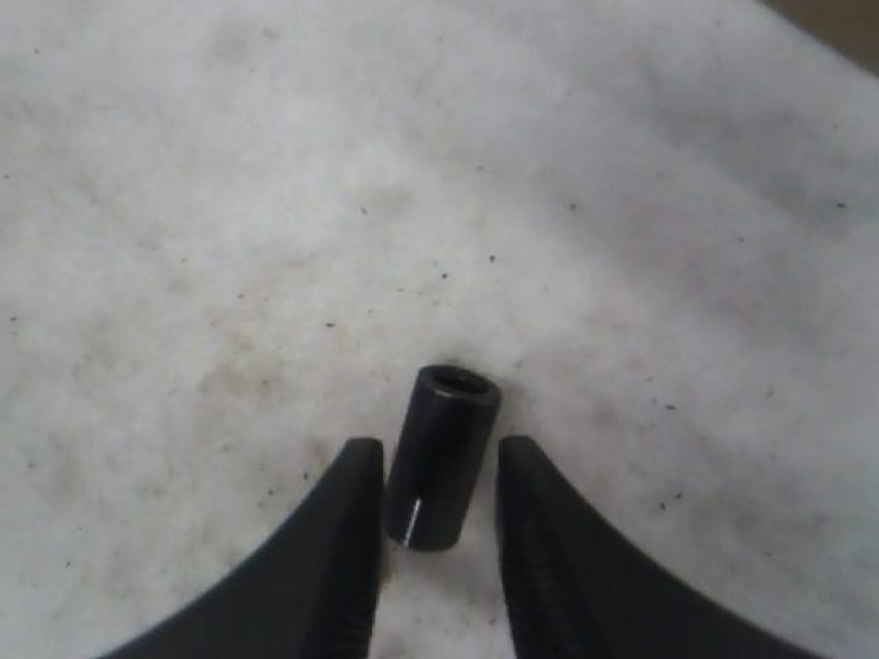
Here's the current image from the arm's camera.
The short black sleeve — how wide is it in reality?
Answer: Maybe 1.7 cm.
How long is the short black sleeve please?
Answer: I'd say 3.7 cm.
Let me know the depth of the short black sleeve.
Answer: 13.2 cm from the camera.
